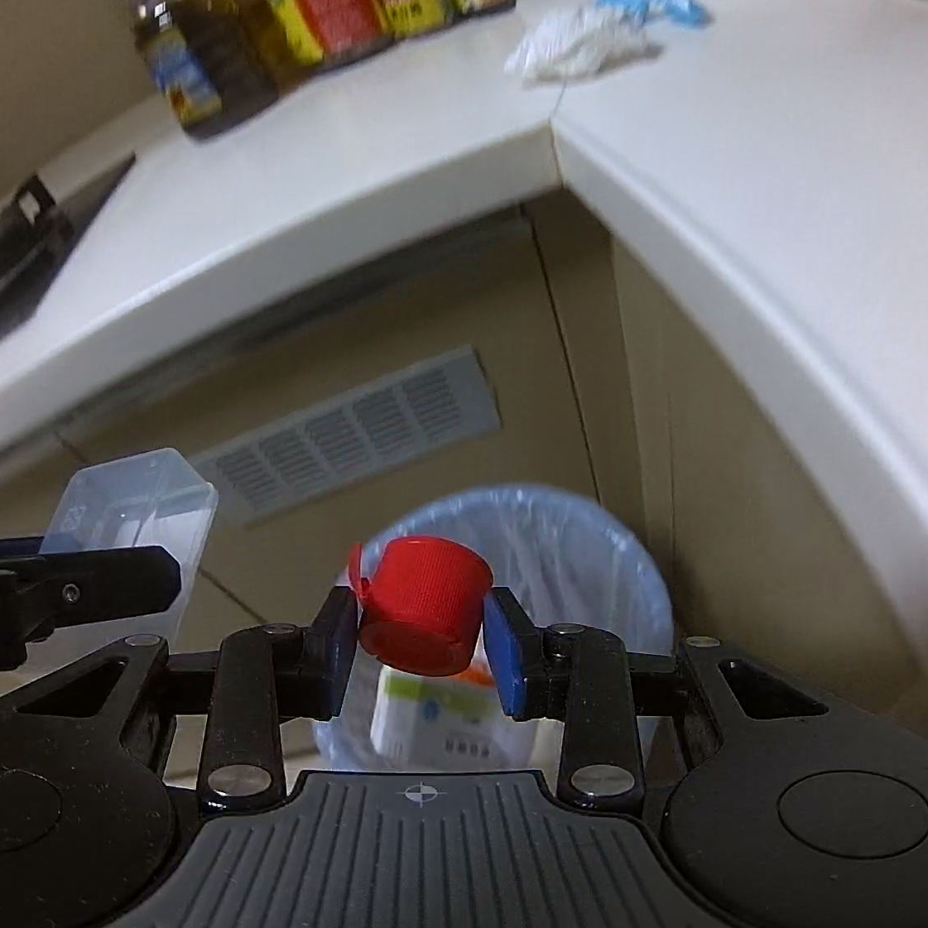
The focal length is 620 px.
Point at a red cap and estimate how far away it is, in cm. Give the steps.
Location: (423, 596)
Edges: (394, 667), (430, 536)
Size in pixels = sqrt((430 - 394)^2 + (667 - 536)^2) = 136 px
True size ≈ 3.3 cm
Distance = focal length * true size / size in pixels = 620 * 3.3 / 136 = 15.0 cm
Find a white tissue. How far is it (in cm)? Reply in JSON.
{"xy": [570, 43], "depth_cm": 29.2}
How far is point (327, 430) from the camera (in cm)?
43.7
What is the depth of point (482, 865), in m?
0.046
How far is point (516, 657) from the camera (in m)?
0.099
